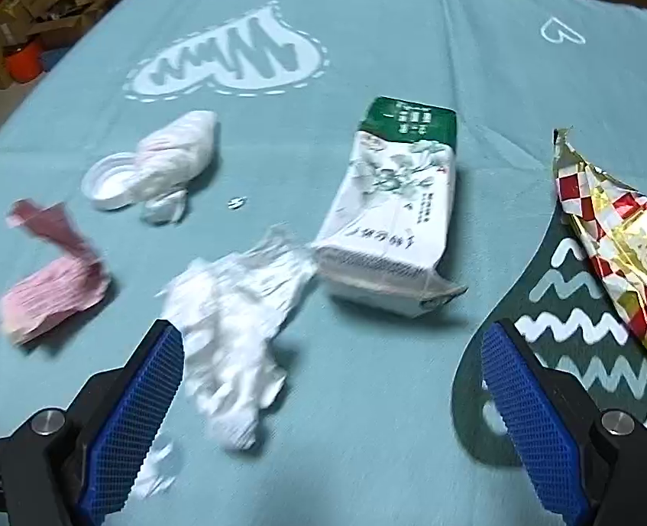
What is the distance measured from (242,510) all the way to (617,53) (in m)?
0.428

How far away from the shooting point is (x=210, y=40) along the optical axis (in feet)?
1.225

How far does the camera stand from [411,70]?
31.8 cm

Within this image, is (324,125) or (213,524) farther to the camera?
(324,125)

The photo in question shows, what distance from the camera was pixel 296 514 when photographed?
0.546 ft

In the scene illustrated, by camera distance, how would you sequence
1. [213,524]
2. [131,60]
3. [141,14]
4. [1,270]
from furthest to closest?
[141,14] → [131,60] → [1,270] → [213,524]

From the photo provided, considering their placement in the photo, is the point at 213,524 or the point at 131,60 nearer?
the point at 213,524

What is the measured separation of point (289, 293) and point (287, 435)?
0.063m

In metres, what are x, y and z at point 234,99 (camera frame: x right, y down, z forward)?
(-0.064, -0.115, 0.316)

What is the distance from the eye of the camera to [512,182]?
25.0cm

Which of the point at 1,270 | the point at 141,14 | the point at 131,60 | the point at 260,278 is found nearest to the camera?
the point at 260,278

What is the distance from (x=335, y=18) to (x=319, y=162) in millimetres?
185

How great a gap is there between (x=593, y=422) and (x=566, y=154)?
17.8 cm

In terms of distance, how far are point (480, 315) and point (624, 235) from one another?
9.0 centimetres

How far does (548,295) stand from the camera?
0.683ft

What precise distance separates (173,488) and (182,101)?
0.262 metres

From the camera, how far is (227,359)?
0.181 meters

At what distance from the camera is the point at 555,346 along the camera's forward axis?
0.636 feet

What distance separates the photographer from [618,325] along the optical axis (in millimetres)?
194

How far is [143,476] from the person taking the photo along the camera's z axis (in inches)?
7.00

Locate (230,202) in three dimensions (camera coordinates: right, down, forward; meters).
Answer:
(-0.052, -0.033, 0.260)

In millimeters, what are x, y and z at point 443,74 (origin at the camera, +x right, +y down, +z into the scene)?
(87, -135, 313)
